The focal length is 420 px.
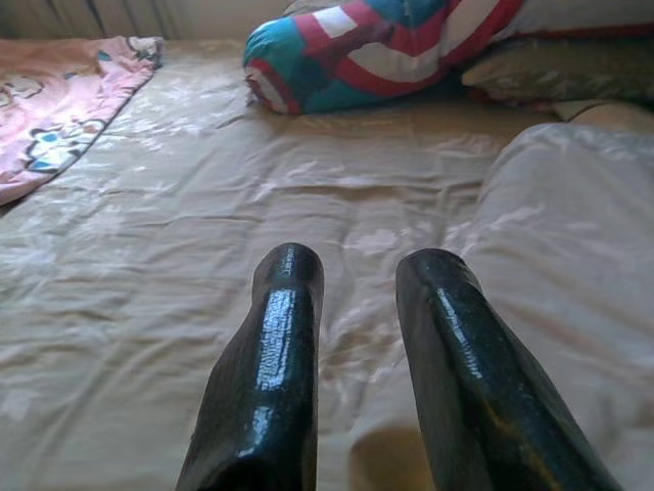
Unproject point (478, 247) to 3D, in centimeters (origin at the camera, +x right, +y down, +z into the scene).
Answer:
(16.4, -0.1, 44.3)

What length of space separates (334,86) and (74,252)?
564 millimetres

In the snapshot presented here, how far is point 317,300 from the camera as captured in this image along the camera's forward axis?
0.284 feet

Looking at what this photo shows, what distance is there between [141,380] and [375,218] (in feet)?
1.274

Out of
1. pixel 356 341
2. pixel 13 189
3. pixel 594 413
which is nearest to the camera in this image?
pixel 594 413

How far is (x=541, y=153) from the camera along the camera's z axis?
0.556 metres

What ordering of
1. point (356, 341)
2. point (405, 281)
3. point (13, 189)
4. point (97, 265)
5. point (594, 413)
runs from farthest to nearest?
point (13, 189)
point (97, 265)
point (356, 341)
point (594, 413)
point (405, 281)

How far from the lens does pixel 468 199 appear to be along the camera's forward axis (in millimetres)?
655

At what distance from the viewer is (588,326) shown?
1.075ft

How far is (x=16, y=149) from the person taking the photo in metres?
0.786

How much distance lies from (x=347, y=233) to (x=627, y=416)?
0.409 meters

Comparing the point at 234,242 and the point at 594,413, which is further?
the point at 234,242

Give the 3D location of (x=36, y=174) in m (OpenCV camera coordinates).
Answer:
(-0.527, -0.134, 0.731)

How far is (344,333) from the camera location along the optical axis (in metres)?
0.470

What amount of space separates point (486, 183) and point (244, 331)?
598 millimetres

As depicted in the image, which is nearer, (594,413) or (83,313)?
(594,413)

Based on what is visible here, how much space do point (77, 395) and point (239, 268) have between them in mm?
235

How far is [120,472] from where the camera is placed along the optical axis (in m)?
0.368

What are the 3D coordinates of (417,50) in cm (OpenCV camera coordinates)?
(17.4, -38.6, 79.0)

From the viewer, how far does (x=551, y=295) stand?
0.362 metres

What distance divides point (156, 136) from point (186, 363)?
58.4cm

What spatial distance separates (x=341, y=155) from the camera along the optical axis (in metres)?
0.774

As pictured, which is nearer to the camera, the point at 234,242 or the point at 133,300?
the point at 133,300
